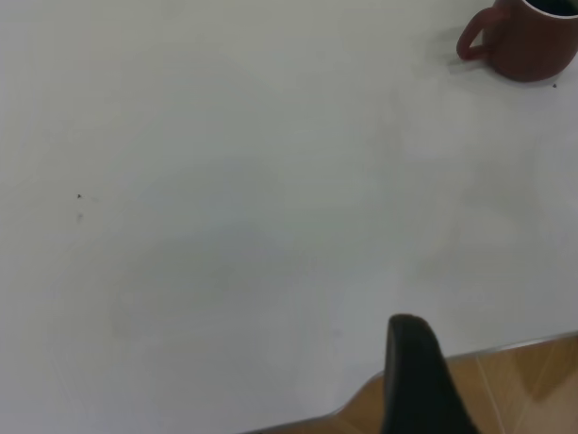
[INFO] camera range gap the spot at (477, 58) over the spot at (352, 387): 14cm.
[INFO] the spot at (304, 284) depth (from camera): 50cm.
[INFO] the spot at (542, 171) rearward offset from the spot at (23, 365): 8cm.
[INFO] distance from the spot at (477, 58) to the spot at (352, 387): 36cm.
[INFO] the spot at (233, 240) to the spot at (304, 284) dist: 8cm.
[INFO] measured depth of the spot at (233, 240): 52cm.
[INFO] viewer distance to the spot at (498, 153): 56cm.
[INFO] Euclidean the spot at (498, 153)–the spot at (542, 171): 4cm.
